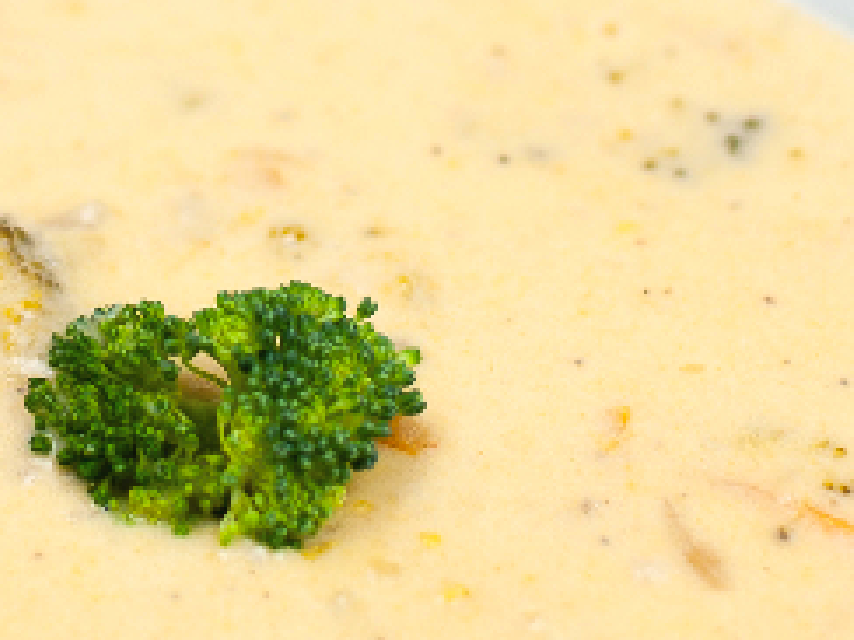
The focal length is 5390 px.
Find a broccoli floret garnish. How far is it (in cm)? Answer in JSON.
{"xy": [225, 407], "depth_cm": 43.2}
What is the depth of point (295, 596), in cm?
42.9
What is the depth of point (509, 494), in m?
0.438
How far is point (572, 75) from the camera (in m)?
0.481
